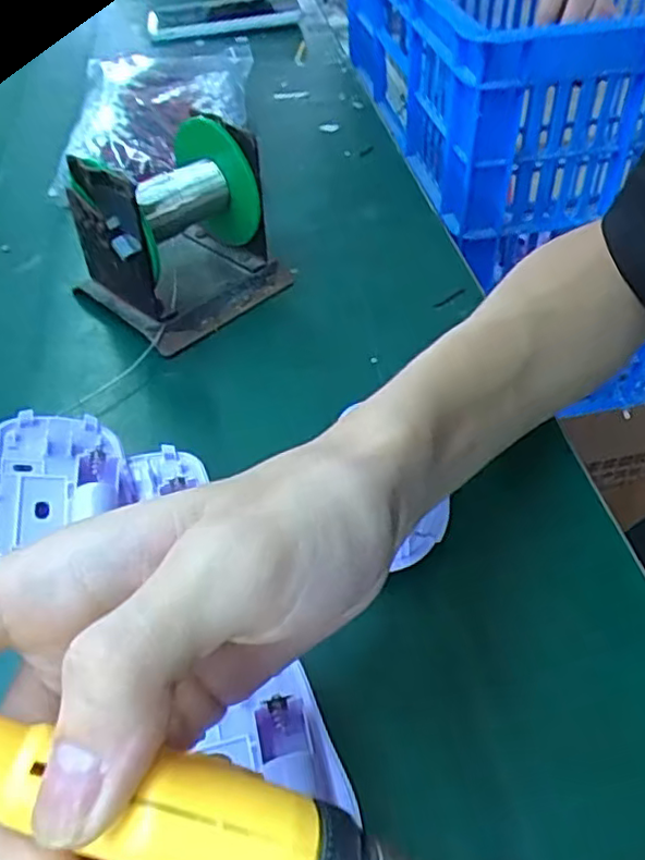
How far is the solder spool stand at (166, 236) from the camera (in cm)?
36.2
